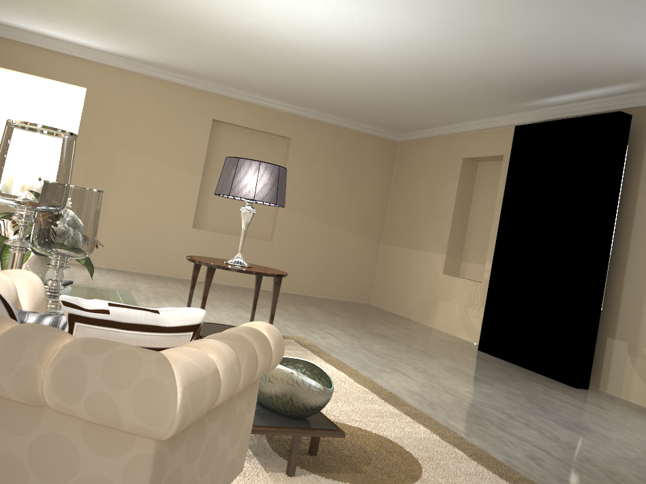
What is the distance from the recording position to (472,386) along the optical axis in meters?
4.02

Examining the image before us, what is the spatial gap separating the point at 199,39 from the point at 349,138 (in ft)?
9.55

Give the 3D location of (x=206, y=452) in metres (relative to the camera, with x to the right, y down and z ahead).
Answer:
(-0.24, 0.43, 1.25)

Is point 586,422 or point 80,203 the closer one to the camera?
point 80,203

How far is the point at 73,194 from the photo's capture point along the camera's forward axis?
224 centimetres

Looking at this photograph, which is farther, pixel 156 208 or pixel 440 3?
pixel 156 208

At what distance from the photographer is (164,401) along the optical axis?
0.94m

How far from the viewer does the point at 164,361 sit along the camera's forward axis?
99cm

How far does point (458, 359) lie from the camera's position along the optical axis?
196 inches

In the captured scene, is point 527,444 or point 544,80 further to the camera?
point 544,80

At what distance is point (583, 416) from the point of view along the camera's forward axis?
374cm

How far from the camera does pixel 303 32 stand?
4733 millimetres

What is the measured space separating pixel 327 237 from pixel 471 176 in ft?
6.68

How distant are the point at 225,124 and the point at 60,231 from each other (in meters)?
5.34

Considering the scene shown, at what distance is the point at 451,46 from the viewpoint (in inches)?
176

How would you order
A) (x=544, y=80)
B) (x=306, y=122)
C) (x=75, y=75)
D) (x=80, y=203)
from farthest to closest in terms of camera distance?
(x=306, y=122)
(x=75, y=75)
(x=544, y=80)
(x=80, y=203)

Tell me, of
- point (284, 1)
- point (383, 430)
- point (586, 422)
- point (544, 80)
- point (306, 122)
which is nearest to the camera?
point (383, 430)

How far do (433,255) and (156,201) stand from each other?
3.29 m

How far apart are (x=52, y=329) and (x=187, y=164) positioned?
6236mm

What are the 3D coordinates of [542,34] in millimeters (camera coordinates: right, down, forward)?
(1451, -1376, 3949)

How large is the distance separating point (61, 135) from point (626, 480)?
2.64m

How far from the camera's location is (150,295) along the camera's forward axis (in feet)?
17.6

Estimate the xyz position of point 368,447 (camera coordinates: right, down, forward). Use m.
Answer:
(0.18, 0.80, 2.40)
